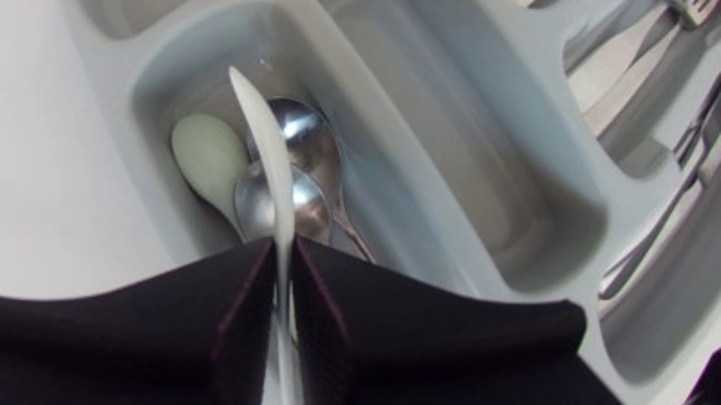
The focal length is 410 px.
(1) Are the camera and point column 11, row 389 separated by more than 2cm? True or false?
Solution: True.
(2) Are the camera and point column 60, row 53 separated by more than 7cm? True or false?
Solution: True.
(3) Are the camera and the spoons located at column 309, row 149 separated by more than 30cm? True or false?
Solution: False.
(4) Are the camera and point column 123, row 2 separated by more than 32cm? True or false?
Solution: False.
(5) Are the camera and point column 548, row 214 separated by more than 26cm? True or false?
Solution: False.
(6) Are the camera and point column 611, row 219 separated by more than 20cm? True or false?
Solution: False.
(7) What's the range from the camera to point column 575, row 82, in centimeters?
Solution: 15cm.
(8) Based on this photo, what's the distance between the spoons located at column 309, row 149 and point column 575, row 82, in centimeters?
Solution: 11cm.
